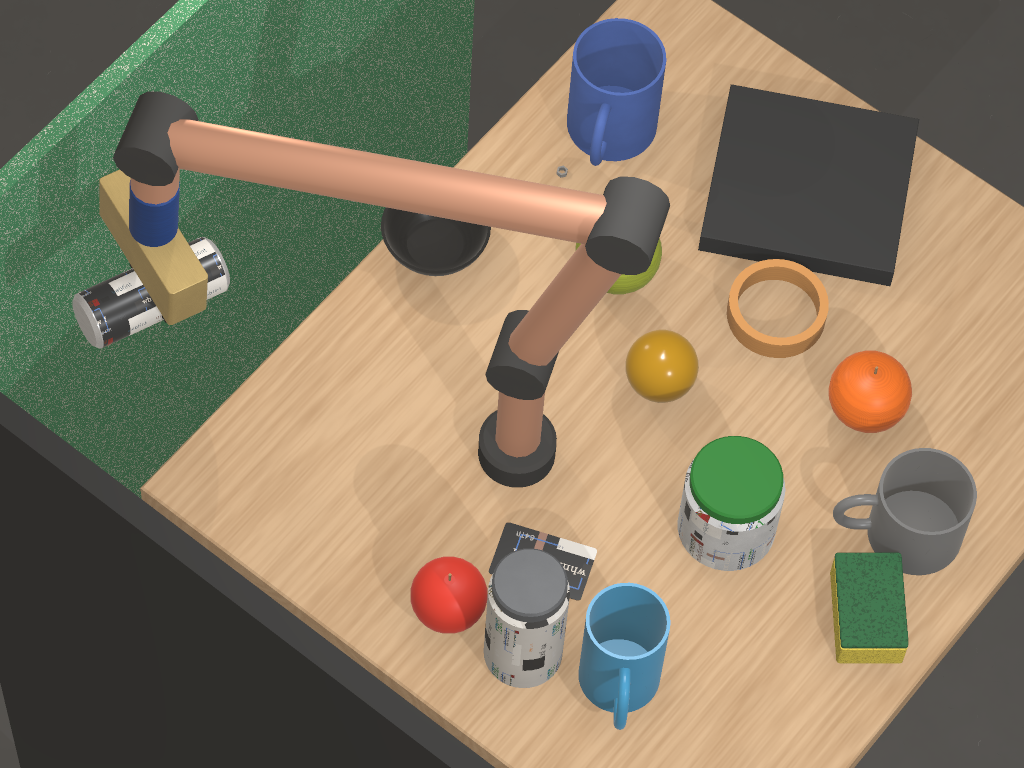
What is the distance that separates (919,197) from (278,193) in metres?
0.699

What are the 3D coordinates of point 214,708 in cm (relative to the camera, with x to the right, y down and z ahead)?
(-23.5, 25.7, 263.3)

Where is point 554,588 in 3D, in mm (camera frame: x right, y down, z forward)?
(36, 171, 2784)

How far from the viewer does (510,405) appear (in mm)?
2892

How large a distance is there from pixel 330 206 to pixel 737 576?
0.841 metres

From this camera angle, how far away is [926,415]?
9.999 ft

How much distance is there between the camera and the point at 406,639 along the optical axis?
9.576 ft

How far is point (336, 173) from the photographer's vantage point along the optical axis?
2.668 m

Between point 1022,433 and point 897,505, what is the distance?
0.143 m

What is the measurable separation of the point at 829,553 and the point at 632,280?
31.1 cm

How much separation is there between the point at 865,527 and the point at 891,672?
13.4 cm

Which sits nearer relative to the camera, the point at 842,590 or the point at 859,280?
the point at 842,590

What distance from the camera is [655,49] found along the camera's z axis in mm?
3117

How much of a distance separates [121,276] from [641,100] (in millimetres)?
517

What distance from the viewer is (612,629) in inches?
114.27

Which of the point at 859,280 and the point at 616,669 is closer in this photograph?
the point at 616,669

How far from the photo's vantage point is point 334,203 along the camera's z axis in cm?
361.1

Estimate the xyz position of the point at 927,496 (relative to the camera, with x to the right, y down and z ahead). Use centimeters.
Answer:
(37.5, 10.2, 300.2)

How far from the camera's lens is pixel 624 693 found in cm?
279.9

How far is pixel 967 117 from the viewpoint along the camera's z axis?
4.040 meters
